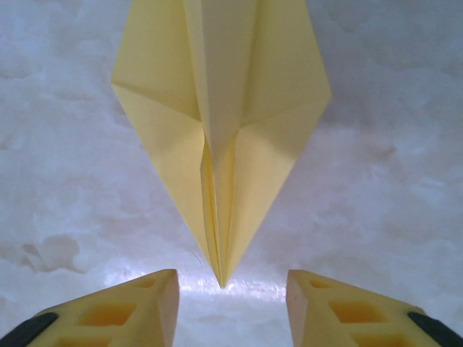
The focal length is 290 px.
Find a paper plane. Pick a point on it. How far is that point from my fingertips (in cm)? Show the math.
Where the fingertips would meet: pixel (233, 284), depth ~ 9.3 cm
Paper plane: pixel (221, 144), depth ~ 13.5 cm
Ahead = object depth - fingertip depth = 13.5 - 9.3 = 4.2 cm
Right of the fingertips ~ -0.6 cm
Down from the fingertips ~ -5.0 cm
Total distance = sqrt(ahead**2 + right**2 + down**2) = sqrt(4.2**2 + (-0.6)**2 + (-5.0)**2) = 6.6 cm
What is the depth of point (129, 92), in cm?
13.0
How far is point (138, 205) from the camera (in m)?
0.179
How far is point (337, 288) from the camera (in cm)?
7.6
